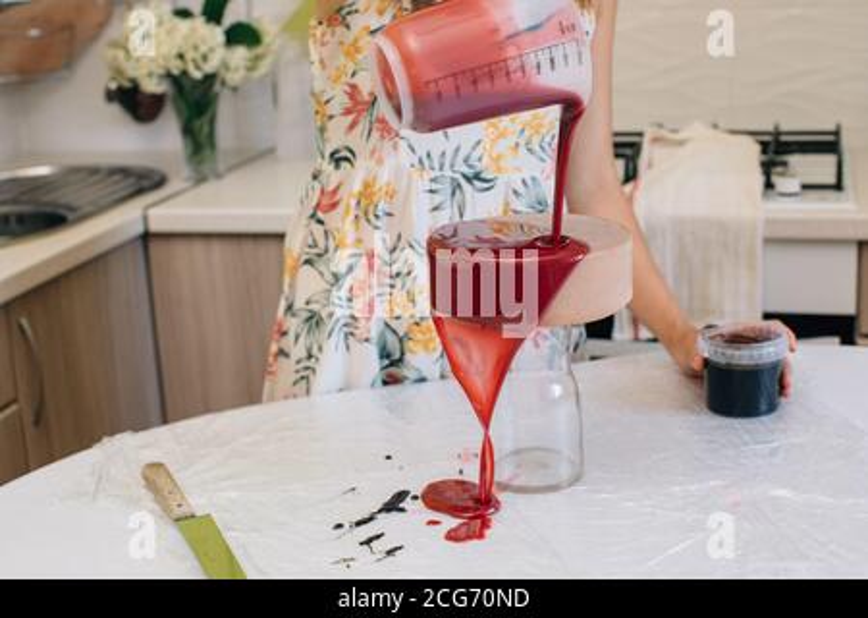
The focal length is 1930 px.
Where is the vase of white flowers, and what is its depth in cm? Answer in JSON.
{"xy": [197, 124], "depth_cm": 315.6}
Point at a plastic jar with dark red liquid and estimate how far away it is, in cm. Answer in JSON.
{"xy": [743, 369], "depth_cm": 199.9}
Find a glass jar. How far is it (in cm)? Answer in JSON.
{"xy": [541, 416], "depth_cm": 193.5}
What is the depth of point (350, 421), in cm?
204.2
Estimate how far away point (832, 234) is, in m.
2.73
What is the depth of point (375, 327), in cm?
221.6
